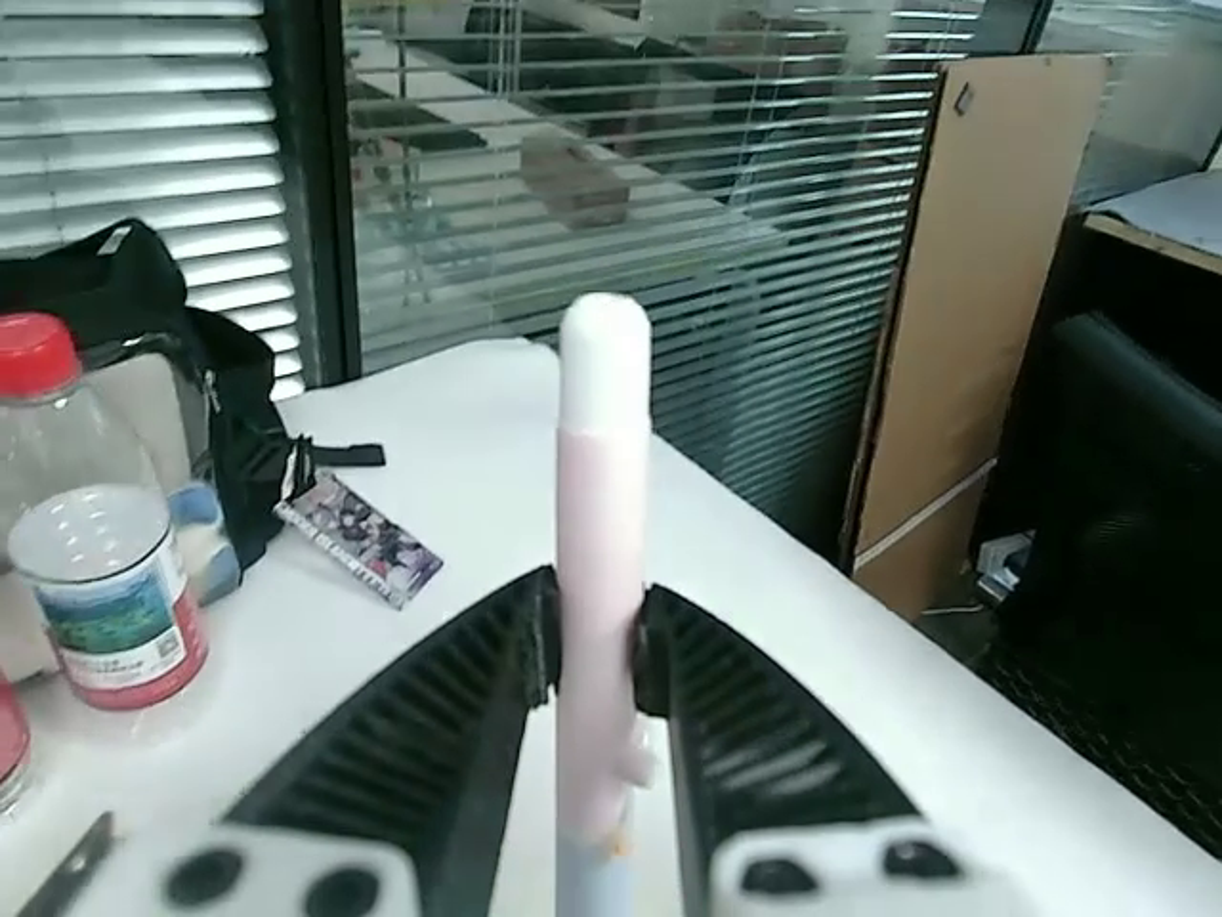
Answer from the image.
(1) Would nudging the camera leftward bring the small card at 333,514 closer to the middle of the view? Format: JSON
Solution: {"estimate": "yes"}
(2) Want the small card at 333,514 farther from the image centre? Push it from which side, right or left? Format: JSON
Solution: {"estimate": "right"}
